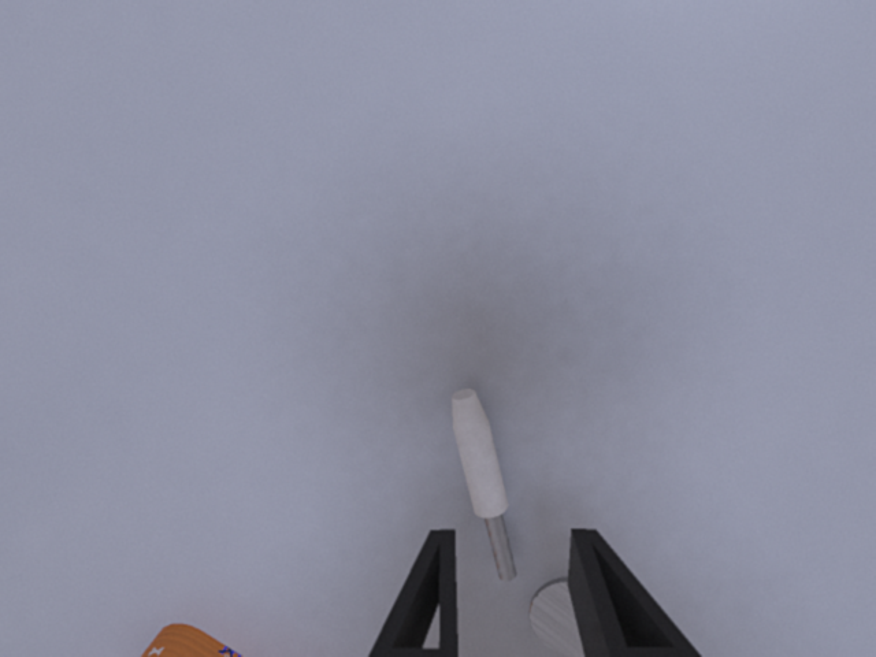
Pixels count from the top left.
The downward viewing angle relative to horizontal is 66 deg.
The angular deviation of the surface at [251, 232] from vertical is 90 deg.
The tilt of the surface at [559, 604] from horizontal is 0 deg.
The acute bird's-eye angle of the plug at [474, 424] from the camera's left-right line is 76 deg.
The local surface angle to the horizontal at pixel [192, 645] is 90 deg.
